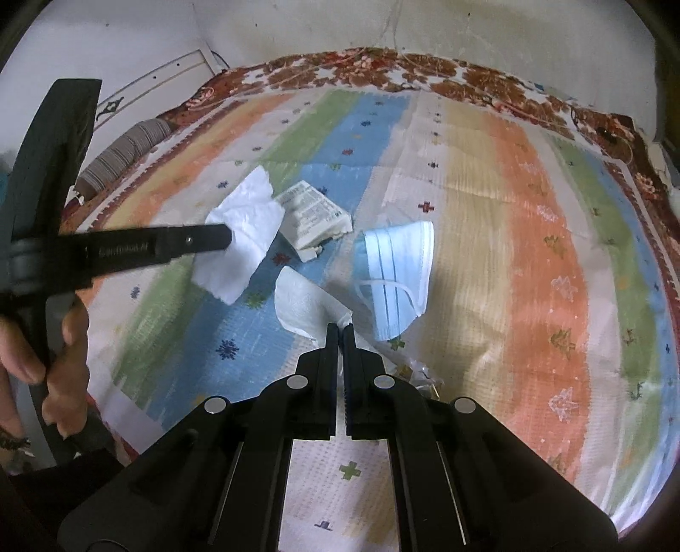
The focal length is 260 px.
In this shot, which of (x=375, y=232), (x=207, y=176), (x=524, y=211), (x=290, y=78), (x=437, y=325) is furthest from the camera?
(x=290, y=78)

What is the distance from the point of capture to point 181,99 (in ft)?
2.763

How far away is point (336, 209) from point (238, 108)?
2.125 feet

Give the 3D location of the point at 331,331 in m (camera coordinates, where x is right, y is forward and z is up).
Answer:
(-0.003, 0.113, -0.028)

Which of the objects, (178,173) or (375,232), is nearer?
(375,232)

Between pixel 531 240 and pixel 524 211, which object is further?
pixel 524 211

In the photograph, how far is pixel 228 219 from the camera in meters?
0.179

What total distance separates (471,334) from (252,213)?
214mm

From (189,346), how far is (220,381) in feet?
0.185

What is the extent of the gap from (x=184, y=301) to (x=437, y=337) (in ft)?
0.881

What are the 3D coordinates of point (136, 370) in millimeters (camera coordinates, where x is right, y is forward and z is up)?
(-222, 209, -113)

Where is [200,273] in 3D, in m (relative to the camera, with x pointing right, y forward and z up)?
(-0.094, 0.163, -0.004)

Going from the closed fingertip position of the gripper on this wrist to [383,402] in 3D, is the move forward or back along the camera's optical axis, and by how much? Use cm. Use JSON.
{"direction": "back", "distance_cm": 5.5}

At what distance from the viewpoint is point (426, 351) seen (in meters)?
0.206

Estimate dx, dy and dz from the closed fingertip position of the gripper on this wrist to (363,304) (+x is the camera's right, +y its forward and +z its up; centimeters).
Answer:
(2.3, 11.2, 0.3)

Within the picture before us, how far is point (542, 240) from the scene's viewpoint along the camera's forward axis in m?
0.259

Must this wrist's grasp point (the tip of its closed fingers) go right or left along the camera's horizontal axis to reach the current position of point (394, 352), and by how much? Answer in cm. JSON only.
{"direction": "right", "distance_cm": 4.7}

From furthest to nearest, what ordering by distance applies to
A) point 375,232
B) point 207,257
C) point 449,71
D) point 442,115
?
point 449,71, point 442,115, point 375,232, point 207,257

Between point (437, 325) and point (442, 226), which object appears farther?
point (442, 226)

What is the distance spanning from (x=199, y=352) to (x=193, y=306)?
0.186 ft

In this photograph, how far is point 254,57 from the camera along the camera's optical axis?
88.5 cm

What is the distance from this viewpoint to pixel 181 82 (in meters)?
0.811

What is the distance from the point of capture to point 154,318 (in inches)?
9.82

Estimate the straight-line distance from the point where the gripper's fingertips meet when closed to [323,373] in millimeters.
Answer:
45

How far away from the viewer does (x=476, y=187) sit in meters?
0.323

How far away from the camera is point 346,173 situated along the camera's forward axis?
14.33 inches

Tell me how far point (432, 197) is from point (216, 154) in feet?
1.432
